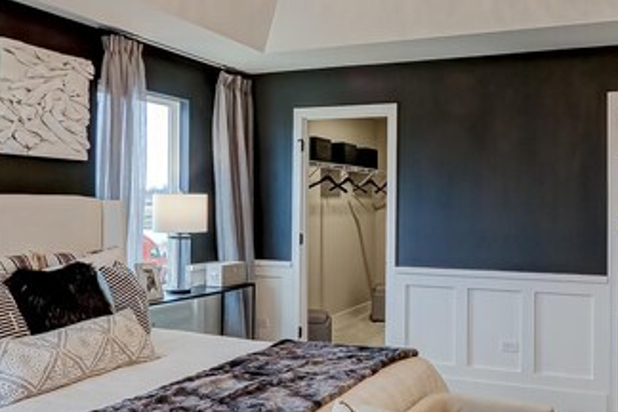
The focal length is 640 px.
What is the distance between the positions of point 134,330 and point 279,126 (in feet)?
9.40

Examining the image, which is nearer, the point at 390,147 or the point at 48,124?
the point at 48,124

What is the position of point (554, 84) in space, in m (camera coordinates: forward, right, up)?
(4.27, 1.71, 0.85)

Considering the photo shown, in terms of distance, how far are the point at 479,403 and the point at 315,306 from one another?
4.38 metres

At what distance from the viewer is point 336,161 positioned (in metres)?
6.62

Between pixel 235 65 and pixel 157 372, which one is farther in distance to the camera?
pixel 235 65

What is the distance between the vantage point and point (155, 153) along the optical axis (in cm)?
495

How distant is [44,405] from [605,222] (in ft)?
11.3

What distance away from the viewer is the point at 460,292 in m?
4.57

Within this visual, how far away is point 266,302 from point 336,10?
2462 mm

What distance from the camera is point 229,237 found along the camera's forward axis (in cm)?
520

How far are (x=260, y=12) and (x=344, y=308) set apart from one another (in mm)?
3901

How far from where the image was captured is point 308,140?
17.8ft

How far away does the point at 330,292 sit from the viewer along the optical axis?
23.0ft

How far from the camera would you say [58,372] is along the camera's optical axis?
8.14ft

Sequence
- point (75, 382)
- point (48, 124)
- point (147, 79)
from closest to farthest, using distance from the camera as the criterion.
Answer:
point (75, 382), point (48, 124), point (147, 79)

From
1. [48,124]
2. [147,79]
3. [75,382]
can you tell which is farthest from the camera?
[147,79]

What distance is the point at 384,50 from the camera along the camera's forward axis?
4438mm

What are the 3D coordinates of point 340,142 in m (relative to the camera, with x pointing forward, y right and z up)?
(7.15, 0.38, 0.71)

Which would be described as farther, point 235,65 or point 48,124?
point 235,65

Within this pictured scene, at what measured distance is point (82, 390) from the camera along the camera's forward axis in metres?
2.46

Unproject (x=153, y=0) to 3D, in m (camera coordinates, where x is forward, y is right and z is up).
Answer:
(3.67, -0.83, 1.12)

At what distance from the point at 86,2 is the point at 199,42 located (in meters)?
0.91
